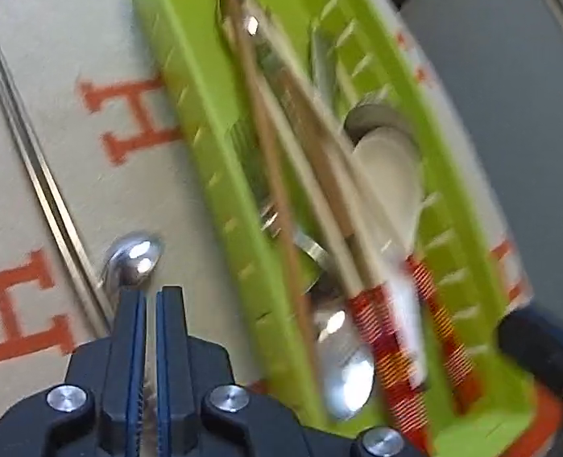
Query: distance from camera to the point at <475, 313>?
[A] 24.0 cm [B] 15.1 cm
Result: A
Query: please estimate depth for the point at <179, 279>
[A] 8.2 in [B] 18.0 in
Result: A
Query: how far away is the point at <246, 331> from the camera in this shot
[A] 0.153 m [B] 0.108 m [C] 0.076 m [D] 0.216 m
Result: D
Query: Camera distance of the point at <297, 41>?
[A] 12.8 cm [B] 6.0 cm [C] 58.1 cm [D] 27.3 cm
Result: D
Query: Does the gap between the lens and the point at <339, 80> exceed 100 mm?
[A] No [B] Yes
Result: B
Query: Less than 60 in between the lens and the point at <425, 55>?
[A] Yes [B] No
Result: A
